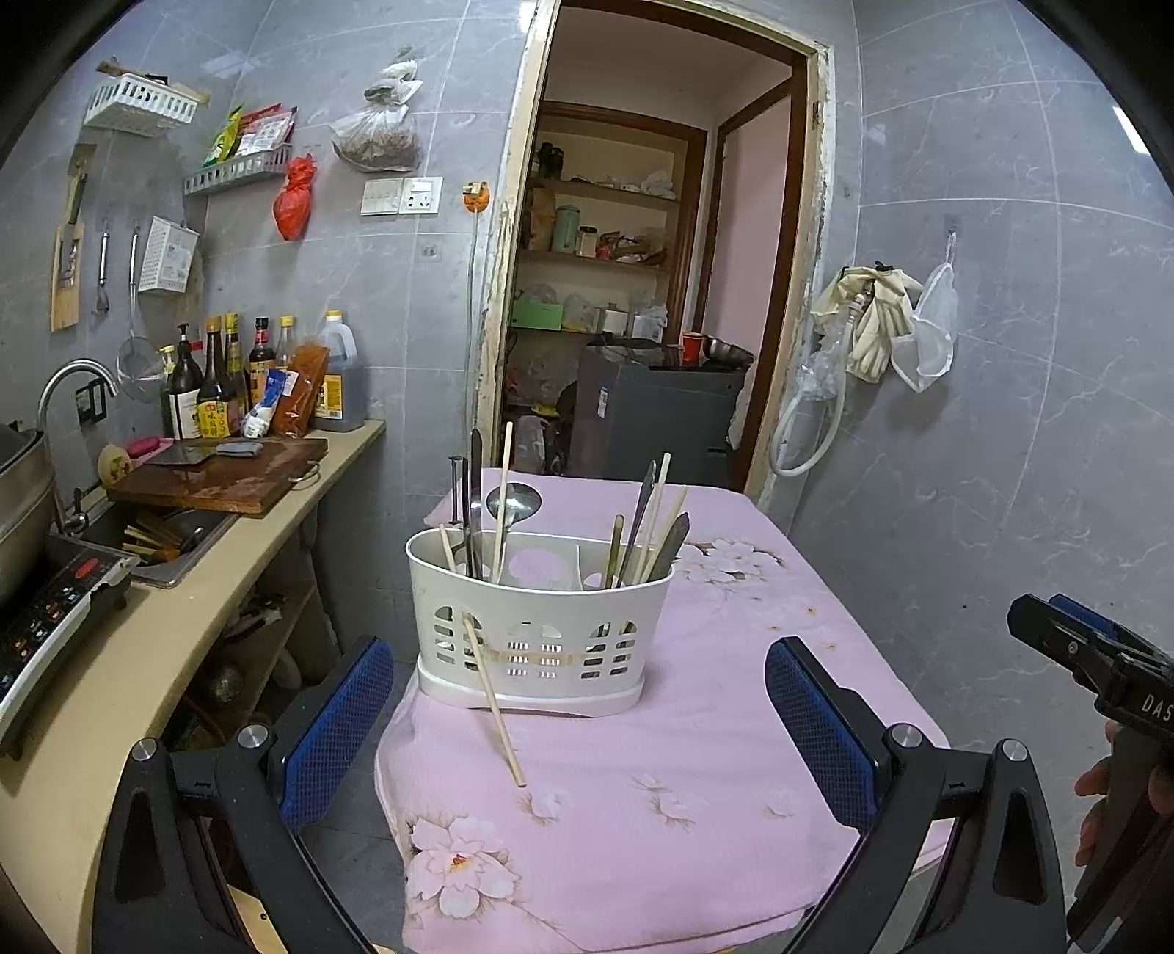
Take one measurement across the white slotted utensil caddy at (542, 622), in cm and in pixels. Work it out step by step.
True size ≈ 17.3 cm
Endpoints: (415, 613), (654, 631)
Size in pixels = √((654 - 415)² + (631 - 613)²) = 240 px
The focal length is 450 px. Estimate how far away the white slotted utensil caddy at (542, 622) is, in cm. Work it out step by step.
Distance from the camera = focal length · true size / size in pixels = 450 · 17.3 / 240 = 32.4 cm
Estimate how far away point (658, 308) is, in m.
2.033
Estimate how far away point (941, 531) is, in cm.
64.9
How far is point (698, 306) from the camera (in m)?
1.930
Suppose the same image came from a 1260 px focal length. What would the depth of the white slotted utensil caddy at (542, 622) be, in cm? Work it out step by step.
Distance from the camera = focal length · true size / size in pixels = 1260 · 17.3 / 240 = 90.8 cm
